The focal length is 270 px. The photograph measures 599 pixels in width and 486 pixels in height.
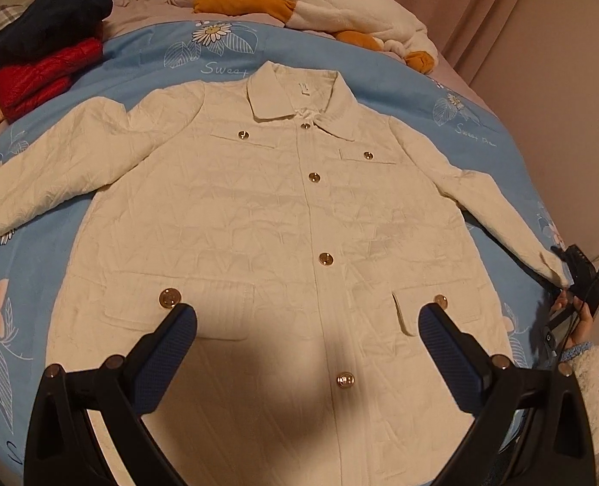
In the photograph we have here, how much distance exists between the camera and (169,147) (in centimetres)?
27.0

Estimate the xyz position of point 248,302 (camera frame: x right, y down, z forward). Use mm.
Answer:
(-41, 48, 207)

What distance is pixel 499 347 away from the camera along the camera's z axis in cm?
23.6

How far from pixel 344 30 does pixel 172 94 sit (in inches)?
20.13

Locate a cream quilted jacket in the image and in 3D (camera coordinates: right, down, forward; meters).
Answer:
(267, 216), at (-0.032, -0.026, 0.262)

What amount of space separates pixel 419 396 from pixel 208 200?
27.6cm

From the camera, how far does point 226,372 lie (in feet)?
0.568

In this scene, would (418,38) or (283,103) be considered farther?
(418,38)

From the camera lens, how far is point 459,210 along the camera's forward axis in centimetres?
34.3

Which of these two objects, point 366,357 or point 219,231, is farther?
point 219,231

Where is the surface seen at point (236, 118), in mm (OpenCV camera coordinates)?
(-90, -174, 335)

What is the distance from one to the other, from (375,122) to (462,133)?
328 mm

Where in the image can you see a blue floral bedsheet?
[138,57]

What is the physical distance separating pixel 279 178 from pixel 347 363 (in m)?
0.208

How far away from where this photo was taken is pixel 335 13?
471mm

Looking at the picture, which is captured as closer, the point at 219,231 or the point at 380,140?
the point at 219,231

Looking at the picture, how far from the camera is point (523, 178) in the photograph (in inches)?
21.53

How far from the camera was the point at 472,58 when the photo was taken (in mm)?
992

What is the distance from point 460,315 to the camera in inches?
9.90
